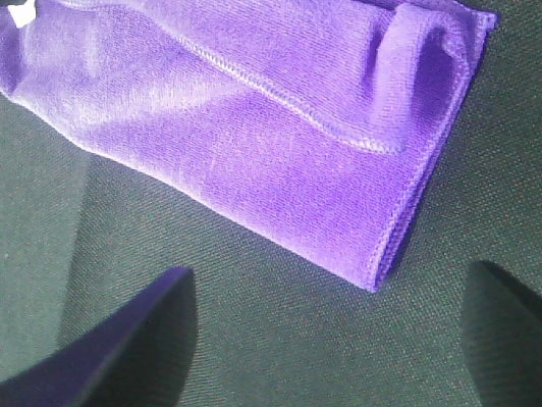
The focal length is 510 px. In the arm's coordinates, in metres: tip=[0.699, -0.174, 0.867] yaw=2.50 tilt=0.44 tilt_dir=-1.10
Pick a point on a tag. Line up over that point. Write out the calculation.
Tag: at (23, 13)
Going straight down, the gripper lands at: (419, 202)
Offset right in the image ≈ -0.214 m
Offset up in the image ≈ 0.084 m
Image right, in the arm's axes = (cos(yaw), sin(yaw)) = (cos(2.50), sin(2.50)) = (-0.801, 0.598)
Image up, in the arm's axes = (-sin(yaw), cos(yaw)) = (-0.598, -0.801)
Move = offset right × image right + offset up × image up = -0.214 × (-0.801, 0.598) + 0.084 × (-0.598, -0.801) = (0.121, -0.195) m
New position = tip + move = (0.699, -0.174) + (0.121, -0.195) = (0.820, -0.369) m
Distance to move = √(0.121² + (-0.195)²) = 0.229 m
Lined up already (within 0.02 m)? 0.229 ≥ 0.02, so no
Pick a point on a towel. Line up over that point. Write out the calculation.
Towel: at (283, 81)
Going straight down, the gripper lands at: (419, 202)
Offset right in the image ≈ -0.058 m
Offset up in the image ≈ 0.051 m
Image right, in the arm's axes = (cos(yaw), sin(yaw)) = (cos(2.50), sin(2.50)) = (-0.801, 0.598)
Image up, in the arm's axes = (-sin(yaw), cos(yaw)) = (-0.598, -0.801)
Move = offset right × image right + offset up × image up = -0.058 × (-0.801, 0.598) + 0.051 × (-0.598, -0.801) = (0.016, -0.076) m
New position = tip + move = (0.699, -0.174) + (0.016, -0.076) = (0.715, -0.250) m
Distance to move = √(0.016² + (-0.076)²) = 0.078 m
Lined up already (within 0.02 m)? 0.078 ≥ 0.02, so no
